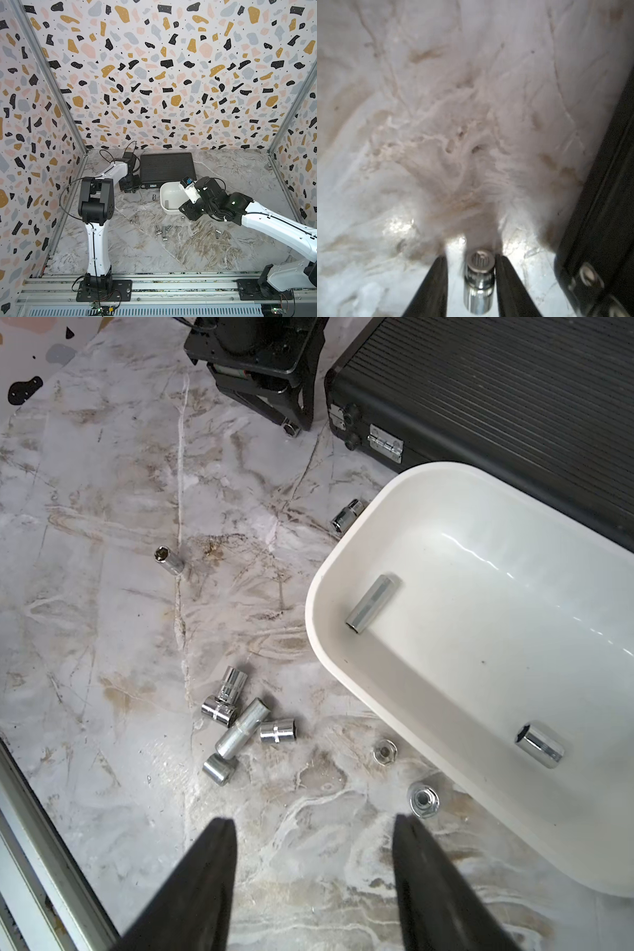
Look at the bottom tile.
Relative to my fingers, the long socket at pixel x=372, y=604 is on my right.
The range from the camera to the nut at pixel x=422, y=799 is 9.6 inches.
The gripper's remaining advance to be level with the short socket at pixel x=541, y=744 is 4.7 inches.
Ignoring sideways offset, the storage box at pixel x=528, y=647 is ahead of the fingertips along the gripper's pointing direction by 6.8 inches.
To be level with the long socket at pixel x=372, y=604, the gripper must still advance 8.1 inches.
